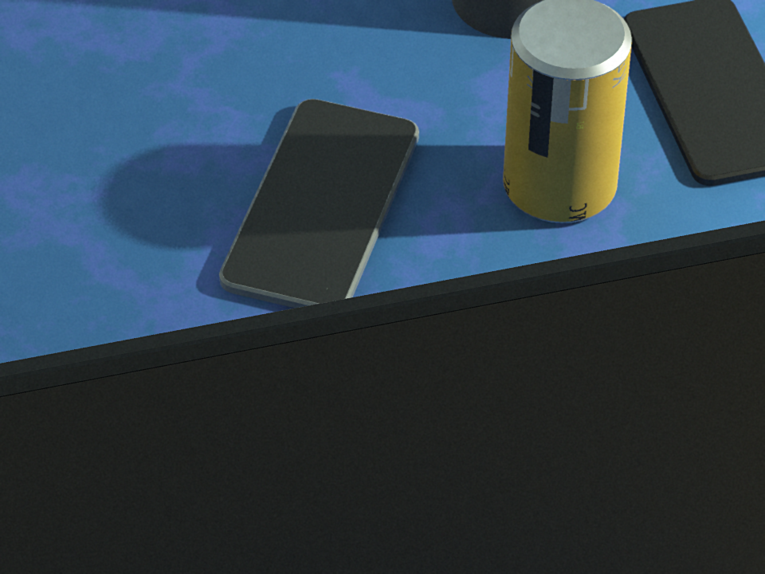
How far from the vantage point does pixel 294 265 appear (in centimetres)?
156.5

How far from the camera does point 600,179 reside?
157.7 centimetres

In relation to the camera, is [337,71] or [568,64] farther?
[337,71]

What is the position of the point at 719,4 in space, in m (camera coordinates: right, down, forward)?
(0.207, -0.173, 1.712)

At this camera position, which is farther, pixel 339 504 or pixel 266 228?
pixel 266 228

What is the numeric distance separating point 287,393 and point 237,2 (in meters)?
0.746

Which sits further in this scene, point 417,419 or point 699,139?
point 699,139

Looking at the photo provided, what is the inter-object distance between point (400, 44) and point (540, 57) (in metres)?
0.200

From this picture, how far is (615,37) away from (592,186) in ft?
0.314

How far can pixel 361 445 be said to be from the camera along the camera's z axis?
104.2 cm

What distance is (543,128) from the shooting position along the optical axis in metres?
1.542

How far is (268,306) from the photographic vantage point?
1556 millimetres

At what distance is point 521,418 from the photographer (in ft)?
3.461

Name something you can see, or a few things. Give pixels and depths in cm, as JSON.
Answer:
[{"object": "phone", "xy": [319, 206], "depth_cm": 159.6}]

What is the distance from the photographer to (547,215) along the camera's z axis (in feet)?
5.220

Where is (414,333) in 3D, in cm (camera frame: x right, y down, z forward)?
(1.2, 1.7, 100.2)

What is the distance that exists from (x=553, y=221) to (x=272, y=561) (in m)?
0.550

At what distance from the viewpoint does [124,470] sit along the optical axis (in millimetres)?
1018
